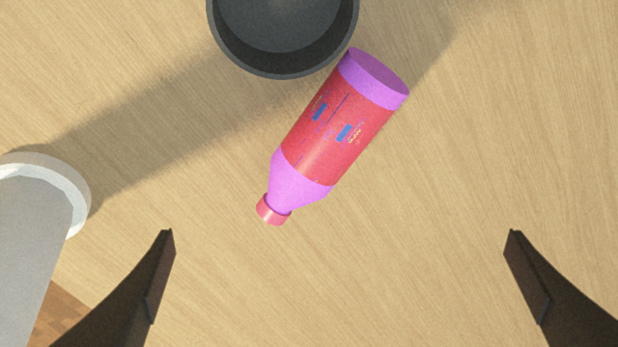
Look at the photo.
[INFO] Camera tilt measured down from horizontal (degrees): 53
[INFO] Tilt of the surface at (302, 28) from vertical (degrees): 90
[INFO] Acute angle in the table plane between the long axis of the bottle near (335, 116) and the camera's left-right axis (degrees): 56
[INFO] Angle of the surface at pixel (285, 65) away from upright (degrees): 2
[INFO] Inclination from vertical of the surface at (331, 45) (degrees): 2
